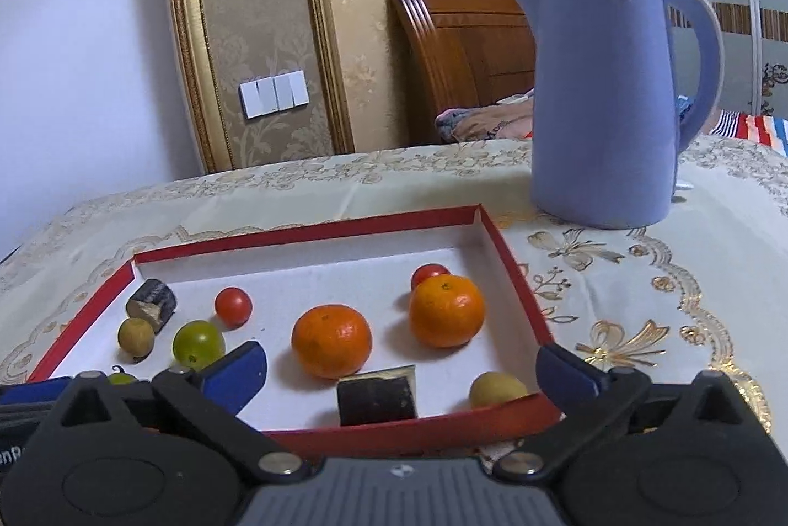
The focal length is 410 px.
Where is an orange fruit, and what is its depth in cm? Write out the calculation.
Pixel: (331, 339)
Edge pixels: (291, 341), (371, 341)
Size in pixels = 371 - 291 = 80 px
Actual size ≈ 4.4 cm
Distance = focal length × actual size / size in pixels = 410 × 4.4 / 80 = 22.6 cm
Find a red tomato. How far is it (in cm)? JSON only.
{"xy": [233, 304], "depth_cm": 26.8}
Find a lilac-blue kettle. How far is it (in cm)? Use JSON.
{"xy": [610, 135], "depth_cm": 30.7}
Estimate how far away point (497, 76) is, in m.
1.32
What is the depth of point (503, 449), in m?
0.17
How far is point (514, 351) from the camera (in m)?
0.22
